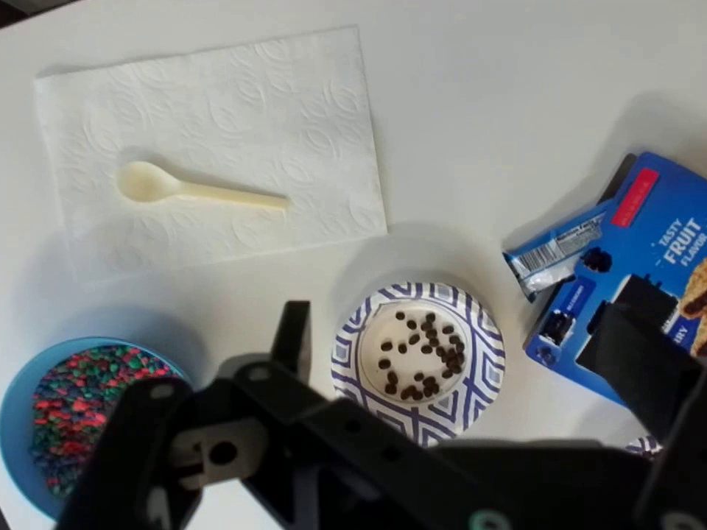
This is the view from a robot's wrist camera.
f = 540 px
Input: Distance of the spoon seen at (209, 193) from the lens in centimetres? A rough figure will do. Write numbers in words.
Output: Forty-eight centimetres.
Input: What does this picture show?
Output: It is a view from above of a white table holding food items, bowls, a spoon on a paper towel and a snack box, with black gripper parts in the foreground.
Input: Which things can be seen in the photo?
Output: A spoon, a paper towel, a bowl of colourful bits, a patterned paper bowl with dark beans, a snack box, a wrapped bar and black gripper parts.
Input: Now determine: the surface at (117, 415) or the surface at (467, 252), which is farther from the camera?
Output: The surface at (467, 252).
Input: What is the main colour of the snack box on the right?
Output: Blue
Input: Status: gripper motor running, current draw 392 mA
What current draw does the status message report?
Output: 392 mA
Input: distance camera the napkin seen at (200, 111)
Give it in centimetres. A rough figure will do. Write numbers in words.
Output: Forty-seven centimetres.
